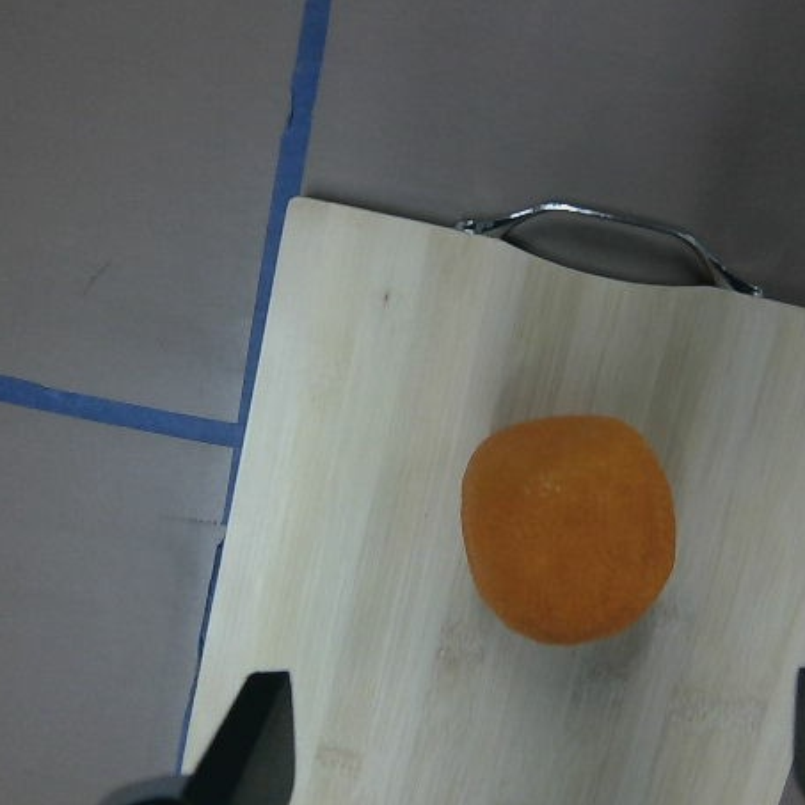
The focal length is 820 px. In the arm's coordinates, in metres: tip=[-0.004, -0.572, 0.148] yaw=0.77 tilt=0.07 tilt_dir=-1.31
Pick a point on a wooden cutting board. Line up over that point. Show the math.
Wooden cutting board: pixel (418, 336)
Spot straight below the gripper: (524, 556)
Gap right in the picture ≈ -0.036 m
Gap up in the picture ≈ 0.057 m
Picture right, in the arm's axes = (cos(yaw), sin(yaw)) = (cos(0.77), sin(0.77)) = (0.718, 0.696)
Picture up, in the arm's axes = (-sin(yaw), cos(yaw)) = (-0.696, 0.718)
Move = gap right × picture right + gap up × picture up = -0.036 × (0.718, 0.696) + 0.057 × (-0.696, 0.718) = (-0.066, 0.016) m
New position = tip + move = (-0.004, -0.572) + (-0.066, 0.016) = (-0.070, -0.556) m
Length of the move = √((-0.066)² + 0.016²) = 0.068 m
Lined up already (within 0.02 m)? 0.068 ≥ 0.02, so no
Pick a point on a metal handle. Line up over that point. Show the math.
Metal handle: pixel (496, 226)
Spot straight below the gripper: (524, 556)
Gap right in the picture ≈ -0.009 m
Gap up in the picture ≈ 0.095 m
Picture right, in the arm's axes = (cos(yaw), sin(yaw)) = (cos(0.77), sin(0.77)) = (0.718, 0.696)
Picture up, in the arm's axes = (-sin(yaw), cos(yaw)) = (-0.696, 0.718)
Move = gap right × picture right + gap up × picture up = -0.009 × (0.718, 0.696) + 0.095 × (-0.696, 0.718) = (-0.073, 0.062) m
New position = tip + move = (-0.004, -0.572) + (-0.073, 0.062) = (-0.077, -0.510) m
Length of the move = √((-0.073)² + 0.062²) = 0.096 m
Lined up already (within 0.02 m)? 0.096 ≥ 0.02, so no
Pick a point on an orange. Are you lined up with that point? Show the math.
Orange: pixel (567, 519)
Spot straight below the gripper: (524, 556)
Gap right in the picture ≈ 0.013 m
Gap up in the picture ≈ 0.010 m
Picture right, in the arm's axes = (cos(yaw), sin(yaw)) = (cos(0.77), sin(0.77)) = (0.718, 0.696)
Picture up, in the arm's axes = (-sin(yaw), cos(yaw)) = (-0.696, 0.718)
Move = gap right × picture right + gap up × picture up = 0.013 × (0.718, 0.696) + 0.010 × (-0.696, 0.718) = (0.002, 0.016) m
New position = tip + move = (-0.004, -0.572) + (0.002, 0.016) = (-0.002, -0.556) m
Length of the move = √(0.002² + 0.016²) = 0.016 m
Lined up (within 0.02 m)? 0.016 < 0.02, so yes
